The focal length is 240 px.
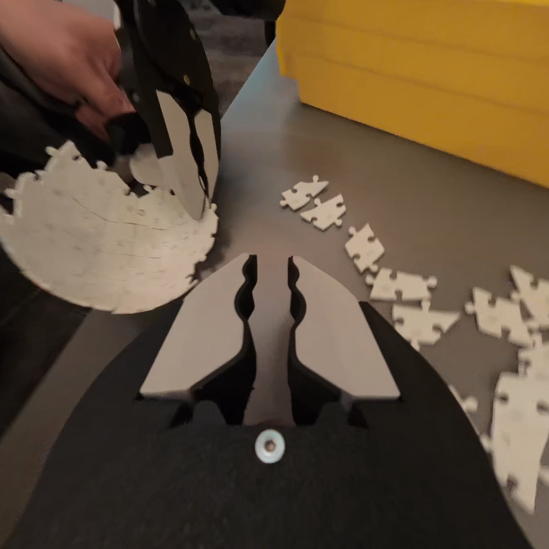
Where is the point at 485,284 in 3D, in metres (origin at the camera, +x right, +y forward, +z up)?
(0.148, 0.172, -0.007)

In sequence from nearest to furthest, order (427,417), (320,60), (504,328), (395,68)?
(427,417)
(504,328)
(395,68)
(320,60)

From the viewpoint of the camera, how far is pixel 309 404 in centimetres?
7.3

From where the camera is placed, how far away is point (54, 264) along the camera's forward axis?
15.2 centimetres

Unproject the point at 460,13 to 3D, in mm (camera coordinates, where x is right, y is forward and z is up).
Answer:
(109, 145, 152)

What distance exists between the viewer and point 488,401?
145 millimetres

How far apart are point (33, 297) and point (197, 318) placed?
251 millimetres

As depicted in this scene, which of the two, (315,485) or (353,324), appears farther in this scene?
(353,324)

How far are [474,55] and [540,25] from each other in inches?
1.18

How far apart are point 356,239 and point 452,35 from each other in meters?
0.136

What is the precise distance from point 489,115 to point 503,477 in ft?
0.748

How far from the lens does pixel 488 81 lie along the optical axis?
0.162 metres

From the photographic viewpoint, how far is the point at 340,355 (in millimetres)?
73

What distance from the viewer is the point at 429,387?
64 mm

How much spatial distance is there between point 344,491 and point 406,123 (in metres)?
0.270

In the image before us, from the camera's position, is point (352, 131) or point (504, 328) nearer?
point (504, 328)

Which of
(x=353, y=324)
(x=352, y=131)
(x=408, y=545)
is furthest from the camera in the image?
(x=352, y=131)

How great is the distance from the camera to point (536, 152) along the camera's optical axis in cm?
17.7

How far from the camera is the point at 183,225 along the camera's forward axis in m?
0.226

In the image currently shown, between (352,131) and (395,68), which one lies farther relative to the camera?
(352,131)

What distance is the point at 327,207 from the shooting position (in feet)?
0.712

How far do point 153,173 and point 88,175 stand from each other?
4.6 centimetres

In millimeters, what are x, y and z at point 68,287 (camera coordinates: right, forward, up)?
(-129, 151, -8)
